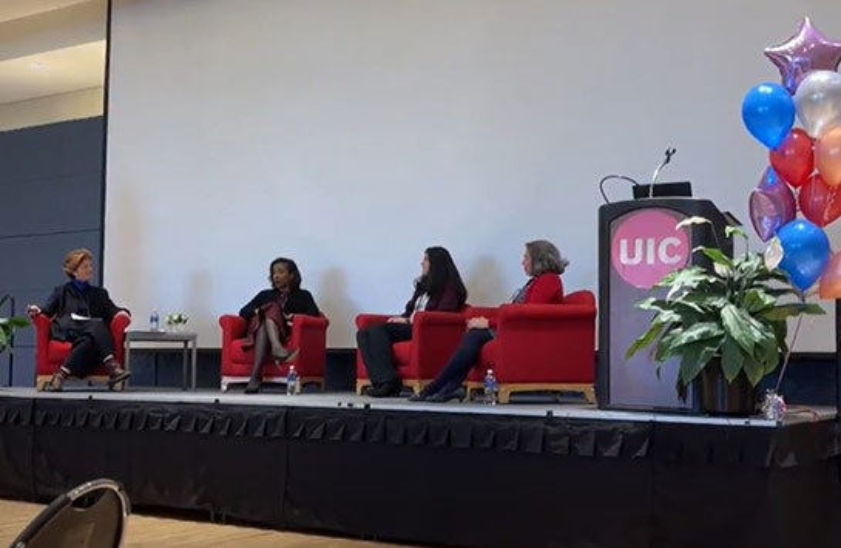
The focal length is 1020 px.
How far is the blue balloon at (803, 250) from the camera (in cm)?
378.7
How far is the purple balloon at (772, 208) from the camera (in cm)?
403.5
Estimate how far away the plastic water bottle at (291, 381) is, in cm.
599.6
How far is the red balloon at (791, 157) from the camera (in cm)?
389.8
